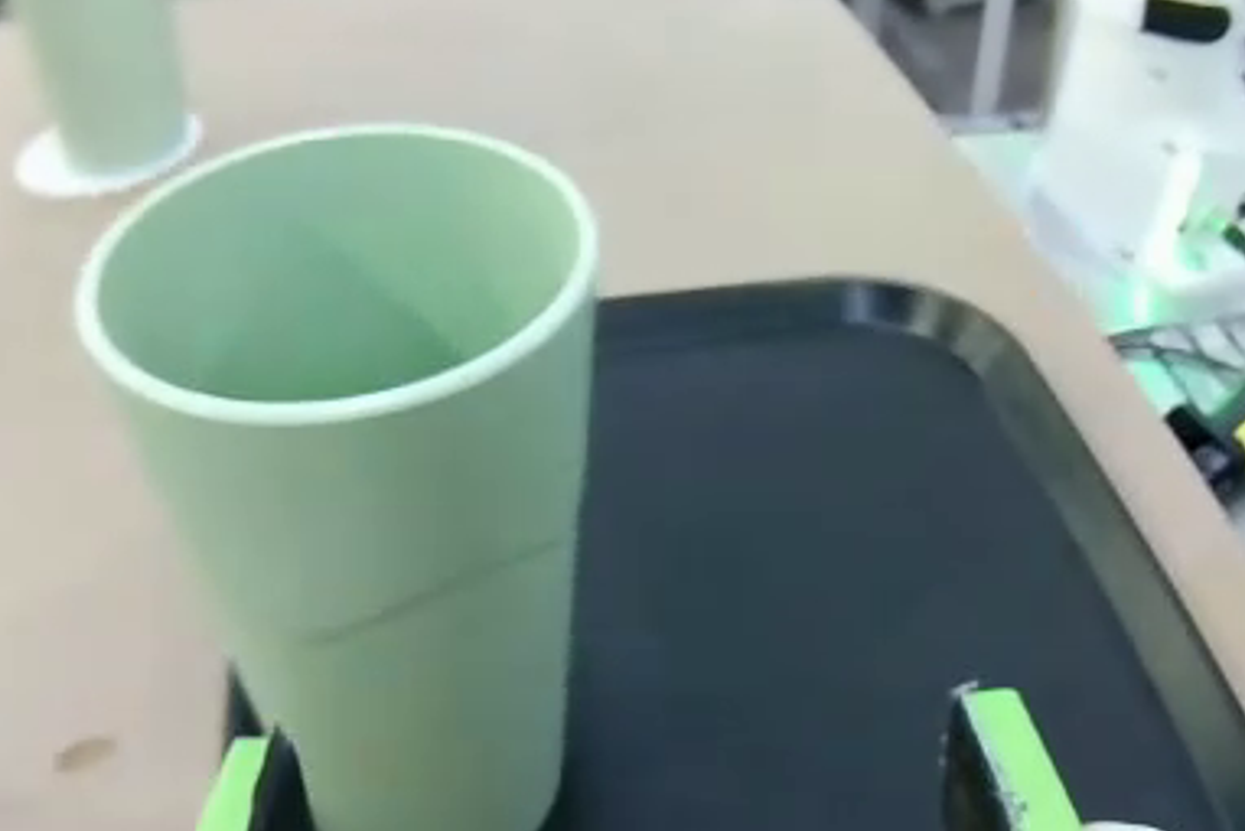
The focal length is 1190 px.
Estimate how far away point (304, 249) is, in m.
0.232
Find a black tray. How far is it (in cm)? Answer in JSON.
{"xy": [845, 519], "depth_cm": 35.4}
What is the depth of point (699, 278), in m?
0.461
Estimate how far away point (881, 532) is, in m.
0.349
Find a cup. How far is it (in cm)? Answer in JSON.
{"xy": [340, 324], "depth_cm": 24.4}
